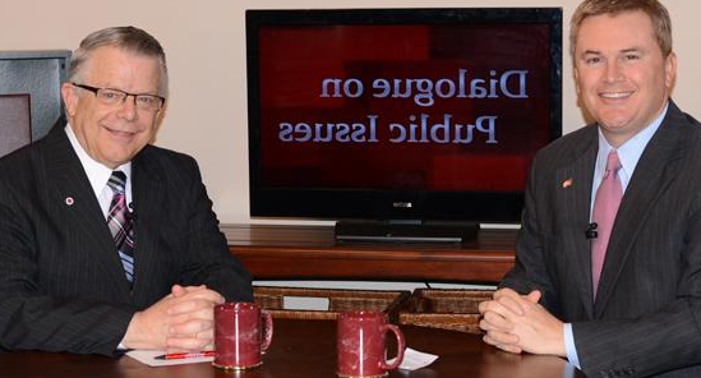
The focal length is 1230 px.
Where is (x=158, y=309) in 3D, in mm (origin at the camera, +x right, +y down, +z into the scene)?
(-377, 238, 2438)

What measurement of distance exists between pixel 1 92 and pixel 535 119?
1919 millimetres

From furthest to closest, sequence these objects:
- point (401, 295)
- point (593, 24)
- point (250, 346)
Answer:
point (401, 295)
point (593, 24)
point (250, 346)

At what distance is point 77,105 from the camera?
2826mm

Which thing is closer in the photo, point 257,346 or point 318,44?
point 257,346

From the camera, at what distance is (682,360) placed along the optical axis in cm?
245

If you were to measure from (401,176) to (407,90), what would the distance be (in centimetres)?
30

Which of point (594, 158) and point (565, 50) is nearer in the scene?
point (594, 158)

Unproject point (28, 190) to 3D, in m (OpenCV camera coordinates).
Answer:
(-0.70, 0.00, 2.68)

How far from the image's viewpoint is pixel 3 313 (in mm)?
2512

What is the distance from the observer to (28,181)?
2.70m

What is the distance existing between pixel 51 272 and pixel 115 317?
0.96ft

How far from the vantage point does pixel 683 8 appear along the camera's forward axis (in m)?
4.18

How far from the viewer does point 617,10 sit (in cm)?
270

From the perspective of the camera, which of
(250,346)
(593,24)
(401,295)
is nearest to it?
(250,346)

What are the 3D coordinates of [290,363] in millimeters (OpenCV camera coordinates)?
(-112, 326, 2312)

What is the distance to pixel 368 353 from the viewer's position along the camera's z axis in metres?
2.16

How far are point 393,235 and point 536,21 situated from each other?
85 cm

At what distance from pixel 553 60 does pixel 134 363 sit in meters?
2.14

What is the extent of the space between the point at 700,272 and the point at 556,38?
1.66 m

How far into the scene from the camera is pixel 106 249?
2.70m

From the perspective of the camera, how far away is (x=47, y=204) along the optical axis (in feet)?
8.82

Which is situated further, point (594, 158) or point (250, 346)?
point (594, 158)
